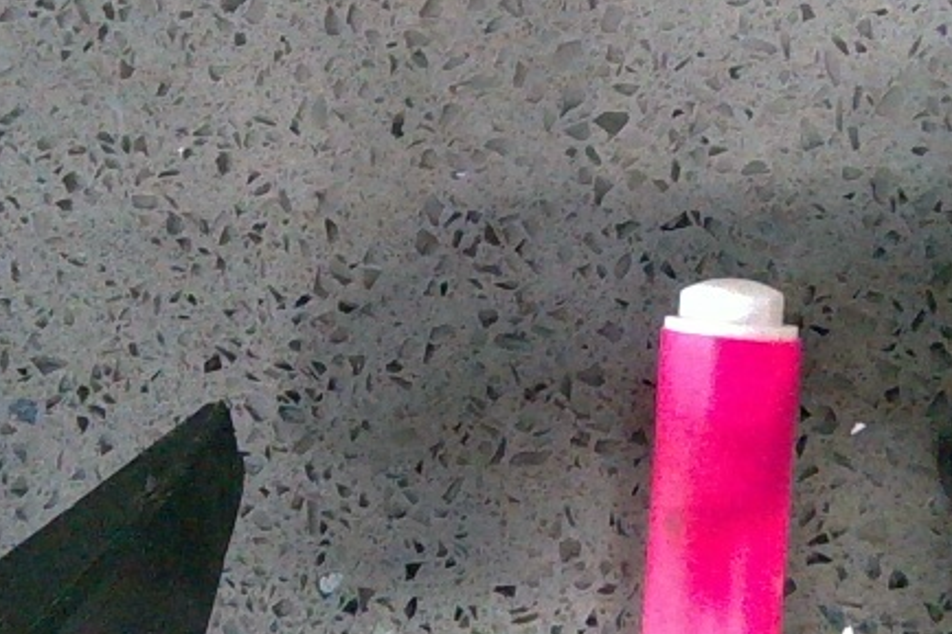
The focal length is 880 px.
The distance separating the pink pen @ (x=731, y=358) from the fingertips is 2 cm.
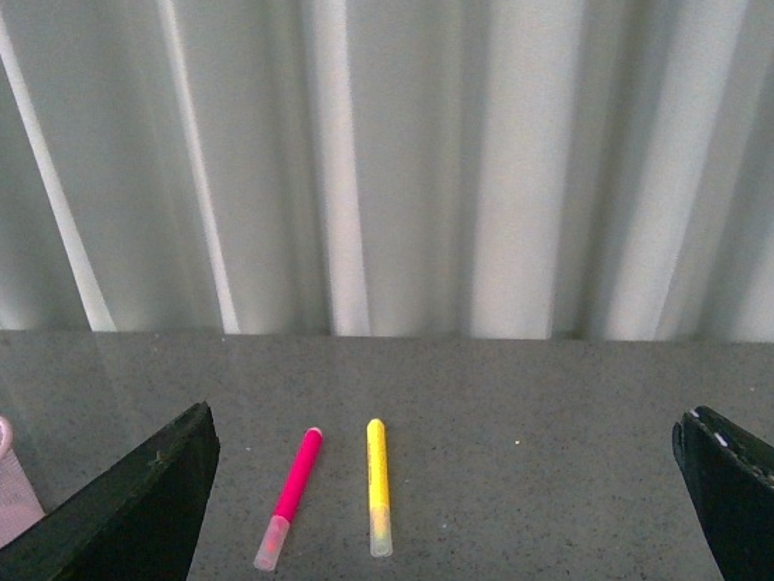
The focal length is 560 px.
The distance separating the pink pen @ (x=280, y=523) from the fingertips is 37 cm.
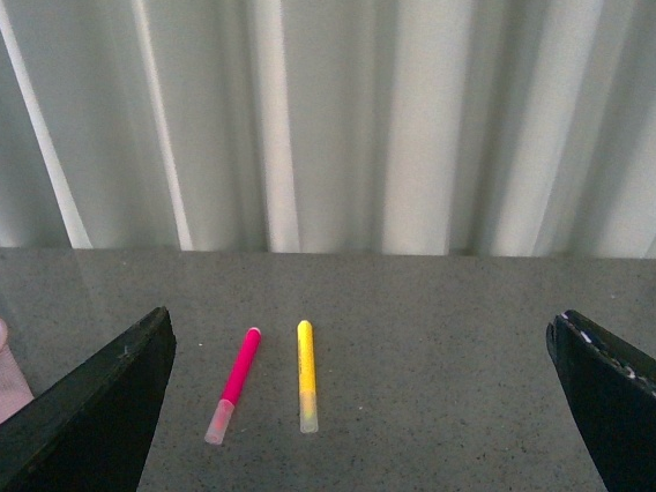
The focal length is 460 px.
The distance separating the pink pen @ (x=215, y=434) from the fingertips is 35 cm.
